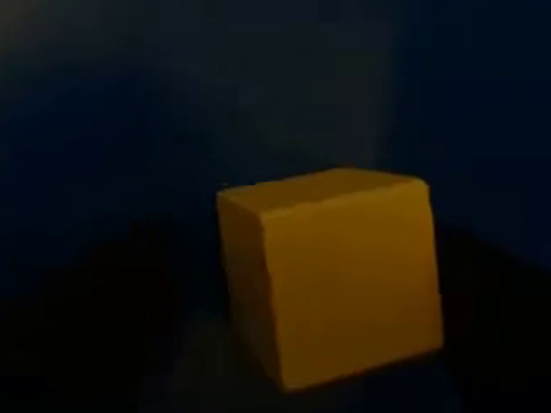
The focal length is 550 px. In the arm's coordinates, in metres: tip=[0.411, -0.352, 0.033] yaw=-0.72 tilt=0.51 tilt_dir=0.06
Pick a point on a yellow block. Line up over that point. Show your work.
Yellow block: pixel (330, 272)
Spot straight below the gripper: (276, 231)
Gap right in the picture ≈ -0.004 m
Gap up in the picture ≈ -0.002 m
Picture right, in the arm's axes = (cos(yaw), sin(yaw)) = (cos(-0.72), sin(-0.72)) = (0.752, -0.659)
Picture up, in the arm's axes = (-sin(yaw), cos(yaw)) = (0.659, 0.752)
Move = gap right × picture right + gap up × picture up = -0.004 × (0.752, -0.659) + (-0.002) × (0.659, 0.752) = (-0.004, 0.001) m
Goal = tip + move = (0.411, -0.352) + (-0.004, 0.001) = (0.407, -0.351) m
Length of the move = √((-0.004)² + 0.001²) = 0.004 m
Already lined up (within 0.02 m)? 0.004 < 0.02, so yes
